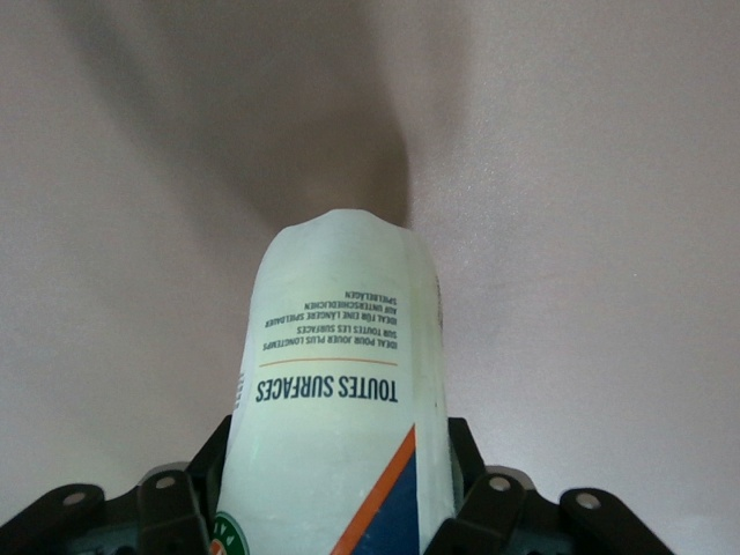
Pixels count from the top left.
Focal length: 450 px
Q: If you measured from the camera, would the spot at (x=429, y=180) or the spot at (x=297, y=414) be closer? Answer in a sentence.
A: It's the spot at (x=297, y=414).
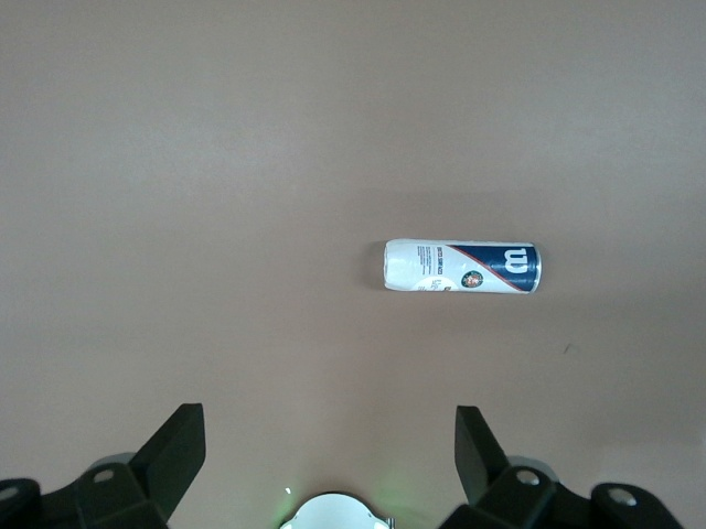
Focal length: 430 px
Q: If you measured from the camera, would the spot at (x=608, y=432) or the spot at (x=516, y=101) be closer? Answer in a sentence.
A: It's the spot at (x=516, y=101).
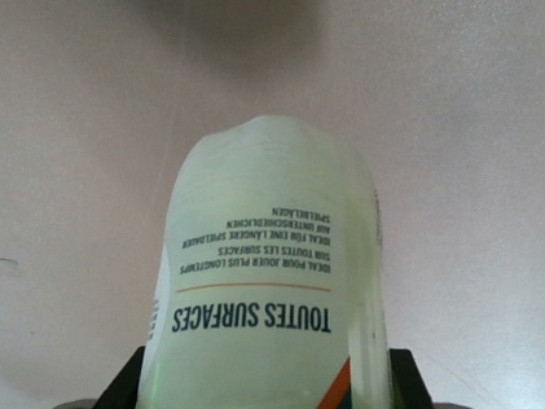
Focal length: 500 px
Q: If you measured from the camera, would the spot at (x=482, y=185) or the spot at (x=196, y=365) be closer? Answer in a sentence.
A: It's the spot at (x=196, y=365).
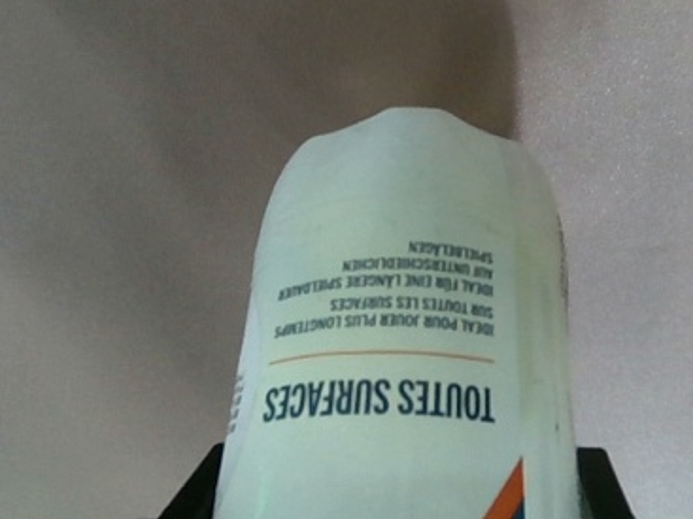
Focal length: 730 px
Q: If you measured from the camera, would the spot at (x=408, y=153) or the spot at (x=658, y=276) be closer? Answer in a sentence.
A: It's the spot at (x=408, y=153).
